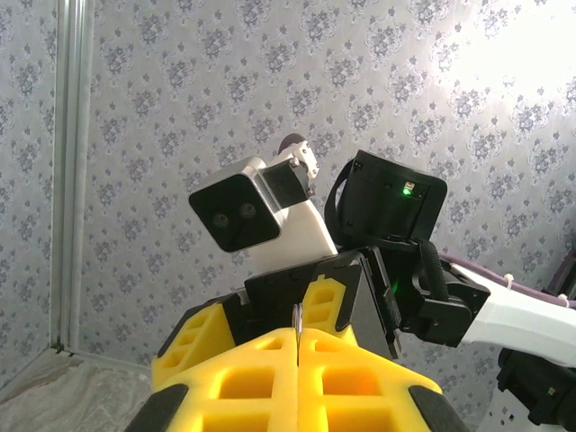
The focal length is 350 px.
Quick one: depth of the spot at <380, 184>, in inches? The depth is 9.4 inches.
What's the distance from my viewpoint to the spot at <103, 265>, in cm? Looks like 76.7 centimetres.
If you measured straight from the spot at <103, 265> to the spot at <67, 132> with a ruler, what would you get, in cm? approx 28.5 centimetres
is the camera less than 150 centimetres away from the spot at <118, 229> yes
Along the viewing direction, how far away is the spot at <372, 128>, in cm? Roughly 64.9 centimetres from the viewpoint.
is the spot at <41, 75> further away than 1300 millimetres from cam no
